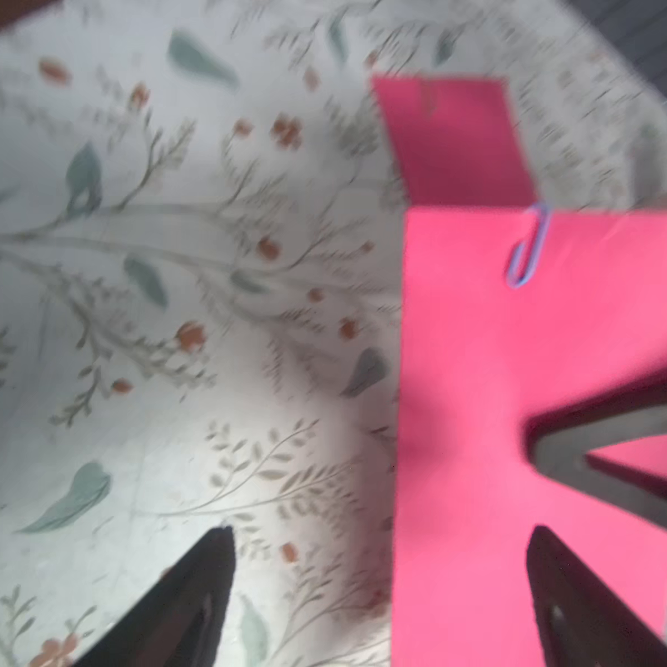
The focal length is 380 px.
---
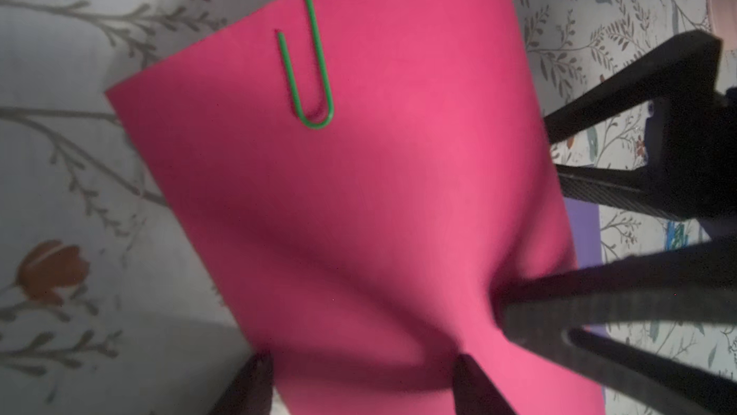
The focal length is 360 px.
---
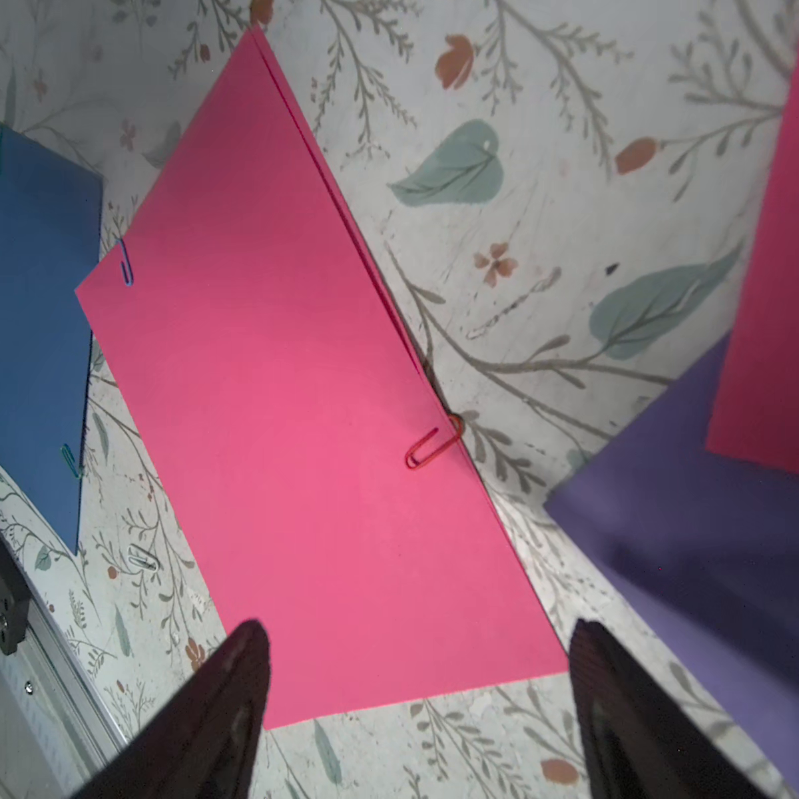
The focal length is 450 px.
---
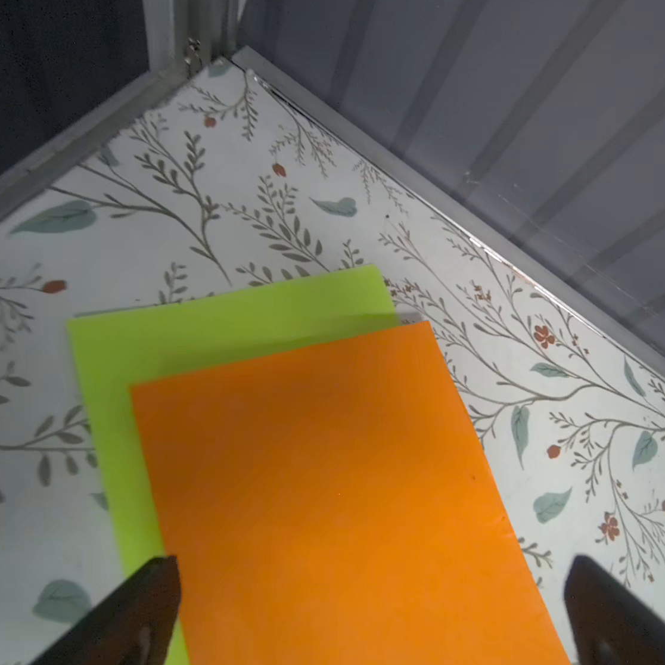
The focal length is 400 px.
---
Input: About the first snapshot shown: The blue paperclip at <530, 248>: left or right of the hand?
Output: Right
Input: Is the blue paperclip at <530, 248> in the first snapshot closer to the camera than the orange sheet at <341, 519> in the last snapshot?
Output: Yes
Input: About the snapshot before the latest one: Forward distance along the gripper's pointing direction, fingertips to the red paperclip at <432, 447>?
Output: 51 mm
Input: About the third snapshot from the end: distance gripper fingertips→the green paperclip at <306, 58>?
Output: 77 mm
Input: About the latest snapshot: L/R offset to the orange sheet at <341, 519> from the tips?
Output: Left by 11 mm
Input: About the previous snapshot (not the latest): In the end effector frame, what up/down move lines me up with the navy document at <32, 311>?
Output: Up by 12 mm
